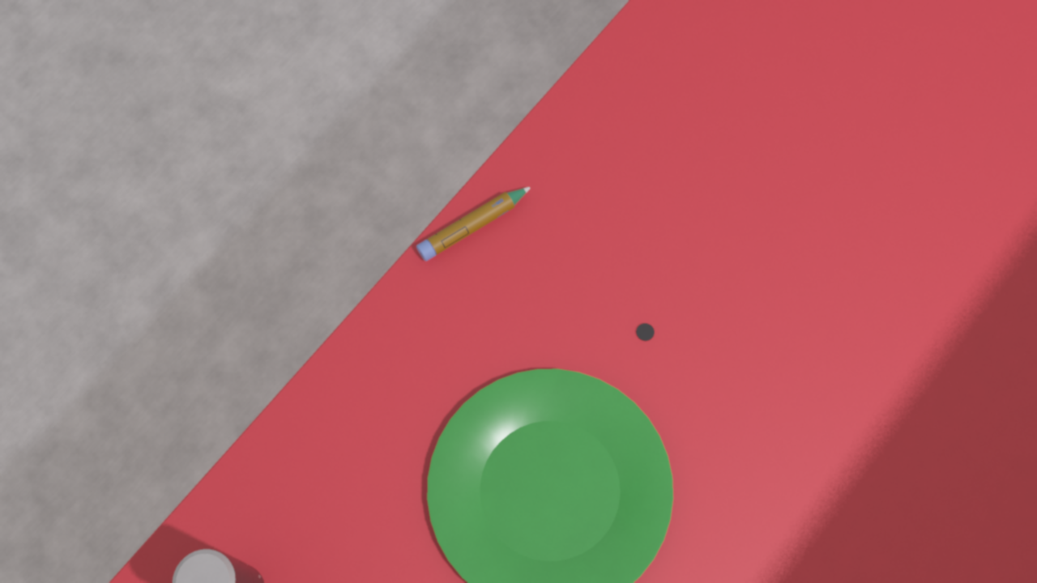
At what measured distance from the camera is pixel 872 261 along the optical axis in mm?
1265

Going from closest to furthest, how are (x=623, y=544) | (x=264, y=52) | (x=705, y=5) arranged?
(x=623, y=544) → (x=705, y=5) → (x=264, y=52)

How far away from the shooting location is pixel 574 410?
121.3 centimetres

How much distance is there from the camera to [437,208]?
79.07 inches

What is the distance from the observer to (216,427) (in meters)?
1.903

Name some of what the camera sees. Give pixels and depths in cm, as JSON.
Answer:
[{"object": "plate", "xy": [550, 482], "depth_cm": 119.6}, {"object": "marker", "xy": [470, 223], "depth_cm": 126.3}]

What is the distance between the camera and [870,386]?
4.022 ft

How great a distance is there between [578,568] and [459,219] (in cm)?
36.7

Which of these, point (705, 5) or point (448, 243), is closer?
point (448, 243)

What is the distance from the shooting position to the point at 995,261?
126.4 centimetres

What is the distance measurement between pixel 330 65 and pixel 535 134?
873 millimetres

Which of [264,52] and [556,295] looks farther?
[264,52]

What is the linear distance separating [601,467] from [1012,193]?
51.6cm

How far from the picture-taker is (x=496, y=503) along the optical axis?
1191 mm

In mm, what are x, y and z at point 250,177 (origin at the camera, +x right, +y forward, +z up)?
(-437, 2029, 186)

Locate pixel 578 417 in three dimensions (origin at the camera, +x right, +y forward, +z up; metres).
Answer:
(0.059, 1.213, -0.123)

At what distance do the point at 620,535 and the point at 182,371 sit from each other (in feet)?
3.219

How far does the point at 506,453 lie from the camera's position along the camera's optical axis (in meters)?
1.206
